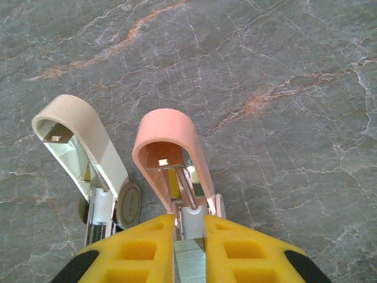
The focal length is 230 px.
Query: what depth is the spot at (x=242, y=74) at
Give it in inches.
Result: around 6.0 in
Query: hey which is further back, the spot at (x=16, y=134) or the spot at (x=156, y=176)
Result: the spot at (x=16, y=134)
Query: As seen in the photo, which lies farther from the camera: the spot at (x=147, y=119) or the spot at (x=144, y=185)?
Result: the spot at (x=144, y=185)
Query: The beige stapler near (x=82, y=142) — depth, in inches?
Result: around 3.7 in
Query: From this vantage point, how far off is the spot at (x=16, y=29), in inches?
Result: around 8.4 in
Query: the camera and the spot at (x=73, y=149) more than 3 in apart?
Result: yep
